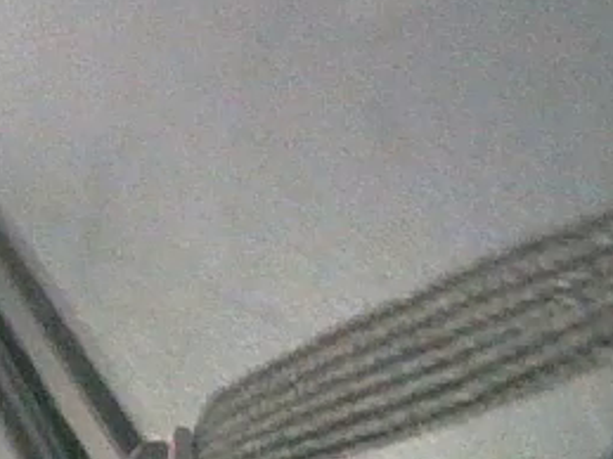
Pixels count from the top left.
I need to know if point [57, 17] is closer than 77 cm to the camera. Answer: Yes.
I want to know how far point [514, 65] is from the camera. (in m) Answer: Its depth is about 0.207 m.
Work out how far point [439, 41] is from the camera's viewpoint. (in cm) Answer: 22.0 cm or so.
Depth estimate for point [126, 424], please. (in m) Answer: The depth is 0.238 m.
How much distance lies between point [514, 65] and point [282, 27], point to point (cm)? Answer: The distance is about 7.0 cm.
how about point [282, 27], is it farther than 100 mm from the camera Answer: Yes.
